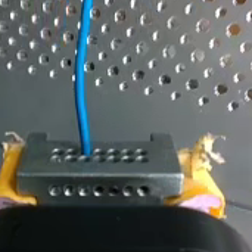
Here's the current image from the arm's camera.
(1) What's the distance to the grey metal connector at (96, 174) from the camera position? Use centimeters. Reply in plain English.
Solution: From the lens, the grey metal connector at (96, 174) is about 11.0 cm away.
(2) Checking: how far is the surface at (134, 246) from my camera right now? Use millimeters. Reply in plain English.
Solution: The z-distance from the camera to the surface at (134, 246) is 80 mm.
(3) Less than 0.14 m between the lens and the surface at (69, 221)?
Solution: Yes
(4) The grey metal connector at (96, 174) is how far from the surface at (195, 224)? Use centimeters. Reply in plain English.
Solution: The distance of the surface at (195, 224) from the grey metal connector at (96, 174) is about 3.2 cm.
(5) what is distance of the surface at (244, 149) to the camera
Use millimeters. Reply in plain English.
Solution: In this image, the depth of the surface at (244, 149) is roughly 311 mm.
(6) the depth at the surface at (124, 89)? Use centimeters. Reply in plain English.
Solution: Looking through the camera, the surface at (124, 89) is about 33.6 cm away.
